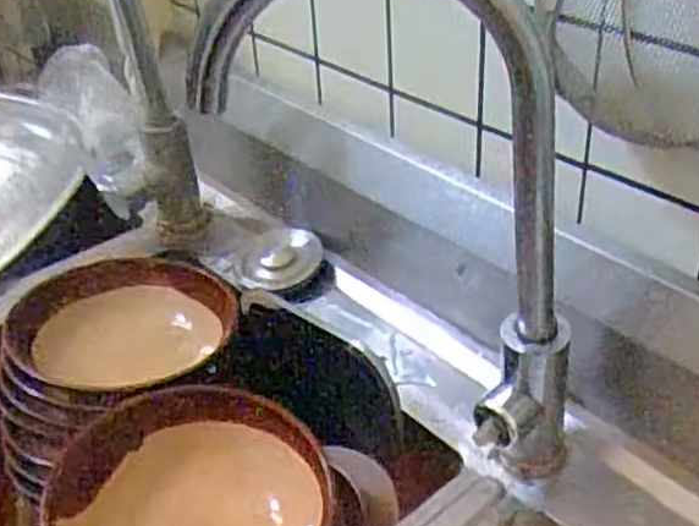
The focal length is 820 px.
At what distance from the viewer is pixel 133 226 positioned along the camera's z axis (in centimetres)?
86.4

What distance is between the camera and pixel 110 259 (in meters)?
0.820

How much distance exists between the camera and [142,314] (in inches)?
30.37

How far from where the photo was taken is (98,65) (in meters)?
0.991

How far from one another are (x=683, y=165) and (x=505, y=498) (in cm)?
25.3

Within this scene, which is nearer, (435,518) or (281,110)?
(435,518)

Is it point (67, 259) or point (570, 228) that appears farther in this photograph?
point (67, 259)

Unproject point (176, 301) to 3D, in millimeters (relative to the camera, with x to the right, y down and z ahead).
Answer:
(-156, 35, 770)

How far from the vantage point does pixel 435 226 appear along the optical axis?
2.164ft

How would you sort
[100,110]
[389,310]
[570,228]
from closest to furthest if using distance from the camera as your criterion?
[570,228]
[389,310]
[100,110]

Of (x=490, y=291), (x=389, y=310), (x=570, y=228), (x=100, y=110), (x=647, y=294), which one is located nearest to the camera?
(x=647, y=294)

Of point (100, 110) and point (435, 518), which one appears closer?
point (435, 518)

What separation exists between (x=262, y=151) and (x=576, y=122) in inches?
14.84

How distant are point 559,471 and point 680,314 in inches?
5.62

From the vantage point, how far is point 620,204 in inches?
21.69

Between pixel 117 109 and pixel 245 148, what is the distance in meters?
0.233

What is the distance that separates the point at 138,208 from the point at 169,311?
141 millimetres

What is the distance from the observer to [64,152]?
39.93 inches

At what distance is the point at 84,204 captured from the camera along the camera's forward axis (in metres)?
0.854

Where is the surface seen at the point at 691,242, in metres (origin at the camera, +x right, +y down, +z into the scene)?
(0.224, -0.013, 0.519)

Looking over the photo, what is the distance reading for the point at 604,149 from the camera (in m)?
0.520

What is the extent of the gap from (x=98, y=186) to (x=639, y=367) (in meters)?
0.559

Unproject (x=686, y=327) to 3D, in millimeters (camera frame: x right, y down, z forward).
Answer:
(219, 42, 517)
